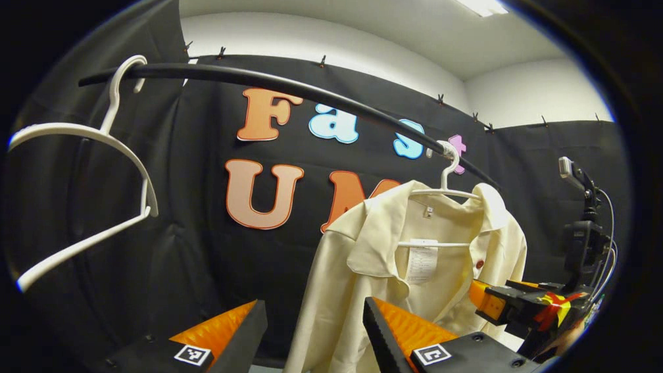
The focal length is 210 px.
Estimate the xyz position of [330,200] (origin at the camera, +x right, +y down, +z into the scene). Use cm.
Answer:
(-0.4, 6.8, 91.4)

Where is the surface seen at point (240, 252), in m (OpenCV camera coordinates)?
(-0.409, 0.334, 0.836)

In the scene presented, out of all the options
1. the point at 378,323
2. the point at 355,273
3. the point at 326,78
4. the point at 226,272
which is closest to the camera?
the point at 378,323

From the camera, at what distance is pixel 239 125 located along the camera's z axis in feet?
2.809

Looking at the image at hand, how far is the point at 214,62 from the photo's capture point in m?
0.844

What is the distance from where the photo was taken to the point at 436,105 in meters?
1.183

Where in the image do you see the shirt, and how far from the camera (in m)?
(394,263), 0.287 m

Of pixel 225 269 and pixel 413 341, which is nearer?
pixel 413 341

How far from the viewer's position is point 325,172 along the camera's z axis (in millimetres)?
919

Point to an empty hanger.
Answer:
(92, 184)

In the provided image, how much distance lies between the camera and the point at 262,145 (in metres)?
0.873

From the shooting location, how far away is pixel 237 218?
0.842 m

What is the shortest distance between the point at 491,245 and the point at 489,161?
140.3 cm

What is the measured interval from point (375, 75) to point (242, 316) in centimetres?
150.5

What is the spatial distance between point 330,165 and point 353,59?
111.6cm

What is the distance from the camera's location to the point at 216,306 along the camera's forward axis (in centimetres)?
82.0

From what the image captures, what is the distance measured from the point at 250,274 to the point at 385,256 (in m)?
0.797

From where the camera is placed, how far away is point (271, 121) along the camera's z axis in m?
0.899

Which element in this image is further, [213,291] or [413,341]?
[213,291]
